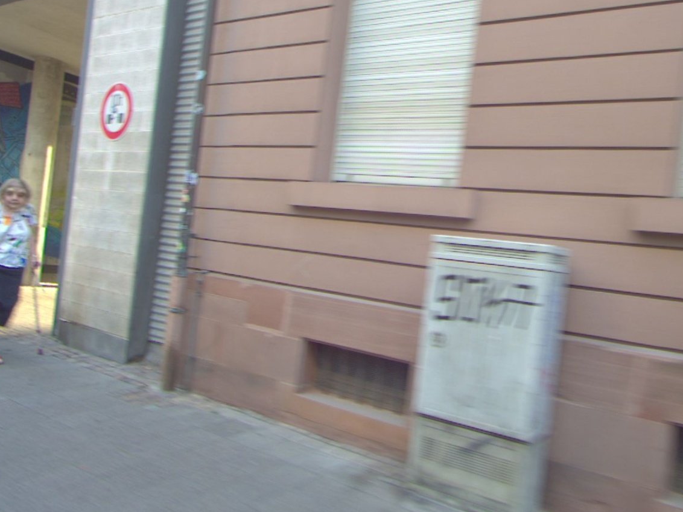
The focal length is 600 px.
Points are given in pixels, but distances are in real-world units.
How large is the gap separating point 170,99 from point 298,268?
102 inches

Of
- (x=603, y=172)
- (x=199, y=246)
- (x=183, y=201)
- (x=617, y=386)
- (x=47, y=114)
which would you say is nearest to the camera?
(x=617, y=386)

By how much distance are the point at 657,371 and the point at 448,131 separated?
2165mm

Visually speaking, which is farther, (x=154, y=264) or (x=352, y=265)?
(x=154, y=264)

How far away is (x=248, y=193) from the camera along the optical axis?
528 centimetres

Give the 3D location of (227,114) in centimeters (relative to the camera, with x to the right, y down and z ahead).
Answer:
(-98, -119, 552)

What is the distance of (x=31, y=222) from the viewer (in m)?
6.38

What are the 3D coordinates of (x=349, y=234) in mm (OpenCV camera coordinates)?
(69, -156, 4554)

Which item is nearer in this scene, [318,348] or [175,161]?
[318,348]

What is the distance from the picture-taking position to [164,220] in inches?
253

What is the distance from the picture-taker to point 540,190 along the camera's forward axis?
3590 mm

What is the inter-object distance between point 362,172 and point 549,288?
2.07 meters

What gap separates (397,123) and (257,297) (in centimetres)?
176

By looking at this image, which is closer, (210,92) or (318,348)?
(318,348)

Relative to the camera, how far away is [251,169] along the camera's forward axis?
529cm

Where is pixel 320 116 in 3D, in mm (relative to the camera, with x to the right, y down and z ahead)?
(-150, -1068, 4859)

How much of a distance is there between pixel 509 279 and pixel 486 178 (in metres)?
0.84

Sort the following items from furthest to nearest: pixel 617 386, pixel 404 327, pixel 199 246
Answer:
pixel 199 246 > pixel 404 327 > pixel 617 386

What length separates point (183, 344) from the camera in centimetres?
557

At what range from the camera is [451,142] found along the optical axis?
4.29 meters

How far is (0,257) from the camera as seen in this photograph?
6161 mm

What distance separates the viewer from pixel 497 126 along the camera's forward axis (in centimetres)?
383

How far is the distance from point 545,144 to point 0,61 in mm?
11986
